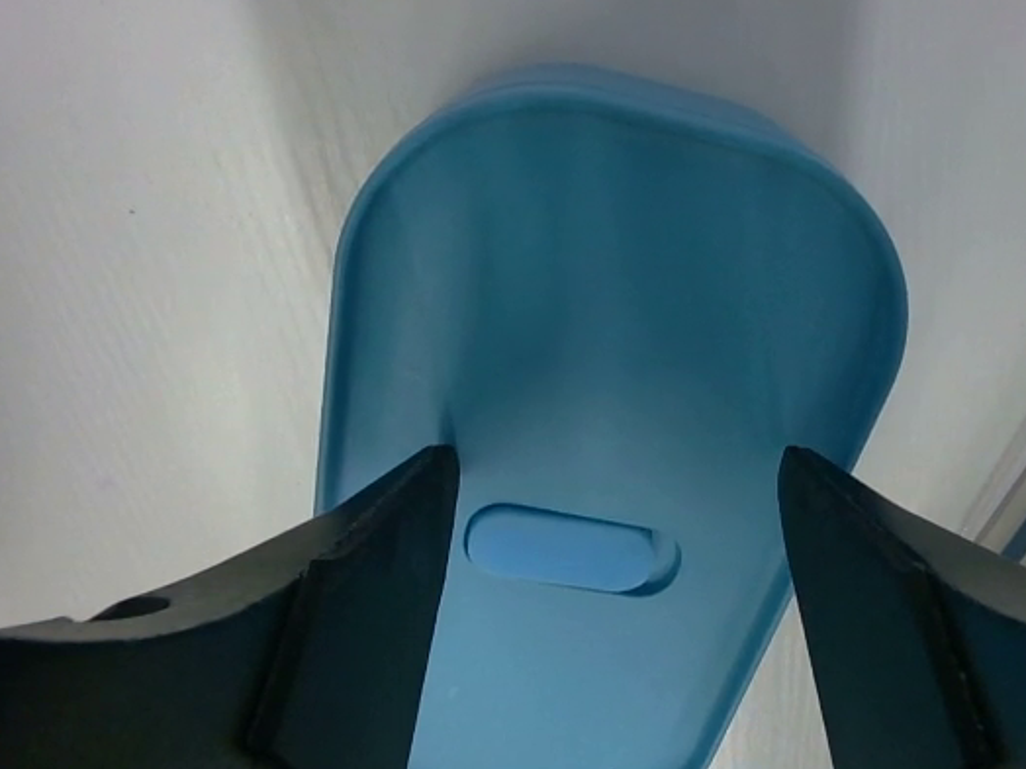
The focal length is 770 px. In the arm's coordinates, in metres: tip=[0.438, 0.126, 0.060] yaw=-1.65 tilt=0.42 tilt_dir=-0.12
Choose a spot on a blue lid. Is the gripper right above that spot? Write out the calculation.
Blue lid: pixel (609, 288)
Where the gripper would land: (615, 458)
Error right in the image ≈ -0.001 m
Error up in the image ≈ 0.037 m
Image right, in the arm's axes = (cos(yaw), sin(yaw)) = (cos(-1.65), sin(-1.65)) = (-0.079, -0.997)
Image up, in the arm's axes = (-sin(yaw), cos(yaw)) = (0.997, -0.079)
Move = error right · image right + error up · image up = -0.001 · (-0.079, -0.997) + 0.037 · (0.997, -0.079) = (0.037, -0.002) m
New position = tip + move = (0.438, 0.126) + (0.037, -0.002) = (0.475, 0.124) m
Length of the move = √(0.037² + (-0.002)²) = 0.037 m
Lined up (within 0.02 m)? 0.037 ≥ 0.02, so no
